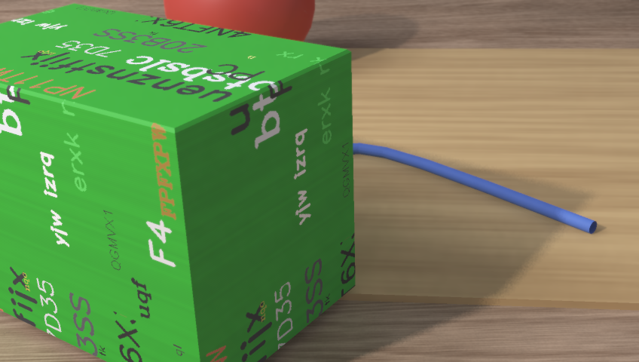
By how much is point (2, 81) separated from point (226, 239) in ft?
0.237

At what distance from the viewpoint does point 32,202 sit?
0.236 m

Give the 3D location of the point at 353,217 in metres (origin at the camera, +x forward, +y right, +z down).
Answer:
(0.264, 0.010, 0.011)

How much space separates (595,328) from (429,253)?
6.1 centimetres

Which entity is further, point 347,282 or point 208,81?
point 347,282

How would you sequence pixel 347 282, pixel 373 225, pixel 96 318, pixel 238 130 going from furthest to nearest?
pixel 373 225 → pixel 347 282 → pixel 96 318 → pixel 238 130

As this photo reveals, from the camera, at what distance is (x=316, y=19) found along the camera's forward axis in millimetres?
588

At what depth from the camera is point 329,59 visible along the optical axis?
0.236 metres

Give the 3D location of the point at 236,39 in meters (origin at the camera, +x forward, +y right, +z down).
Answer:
(0.255, -0.024, -0.041)

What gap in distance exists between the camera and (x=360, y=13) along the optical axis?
599 millimetres

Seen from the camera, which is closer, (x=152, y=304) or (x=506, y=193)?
(x=152, y=304)

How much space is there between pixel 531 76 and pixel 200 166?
11.66 inches

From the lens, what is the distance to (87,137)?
0.691 feet

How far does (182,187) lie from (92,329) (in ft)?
0.222

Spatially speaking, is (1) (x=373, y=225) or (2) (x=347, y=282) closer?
(2) (x=347, y=282)

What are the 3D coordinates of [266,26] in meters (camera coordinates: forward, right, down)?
(0.440, -0.027, -0.078)

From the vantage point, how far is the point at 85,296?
0.779 ft

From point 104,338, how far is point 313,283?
2.39 inches

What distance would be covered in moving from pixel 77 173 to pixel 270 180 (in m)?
0.048

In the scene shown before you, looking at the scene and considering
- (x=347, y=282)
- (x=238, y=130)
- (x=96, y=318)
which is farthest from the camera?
(x=347, y=282)

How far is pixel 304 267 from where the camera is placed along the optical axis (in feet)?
0.812

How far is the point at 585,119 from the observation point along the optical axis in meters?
0.400

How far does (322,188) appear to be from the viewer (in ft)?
0.808
